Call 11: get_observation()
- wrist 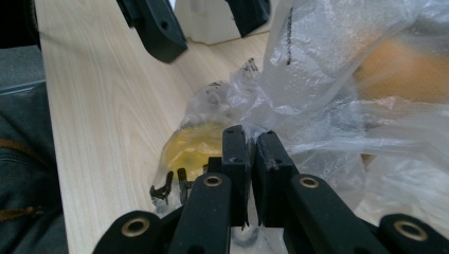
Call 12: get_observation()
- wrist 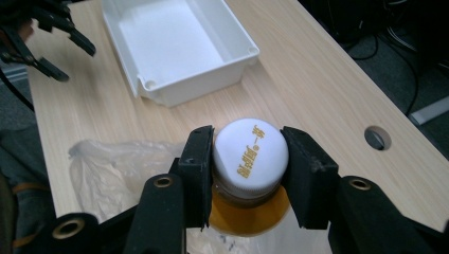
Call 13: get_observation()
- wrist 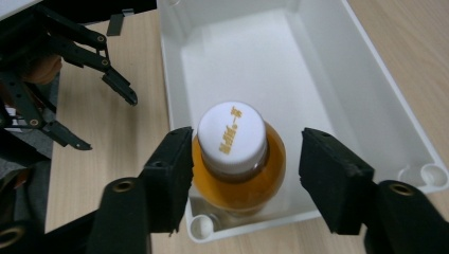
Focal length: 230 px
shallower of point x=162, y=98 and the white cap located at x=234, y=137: the white cap located at x=234, y=137
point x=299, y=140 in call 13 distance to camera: 0.266 m
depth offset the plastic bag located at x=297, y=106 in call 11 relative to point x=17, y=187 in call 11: -0.121 m
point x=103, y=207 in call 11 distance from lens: 0.186 m
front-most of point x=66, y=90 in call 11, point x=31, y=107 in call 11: point x=66, y=90 in call 11
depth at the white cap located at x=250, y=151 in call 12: 0.085 m
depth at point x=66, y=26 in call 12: 0.338 m
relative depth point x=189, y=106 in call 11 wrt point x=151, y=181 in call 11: 0.039 m
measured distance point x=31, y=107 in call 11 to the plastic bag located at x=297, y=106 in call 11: 0.404 m
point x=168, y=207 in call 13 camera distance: 0.069 m
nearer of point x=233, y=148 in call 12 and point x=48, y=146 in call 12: point x=233, y=148 in call 12
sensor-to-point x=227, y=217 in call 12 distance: 0.093 m
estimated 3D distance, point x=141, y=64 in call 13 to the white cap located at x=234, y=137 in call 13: 0.297 m
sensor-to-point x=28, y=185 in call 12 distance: 0.405 m
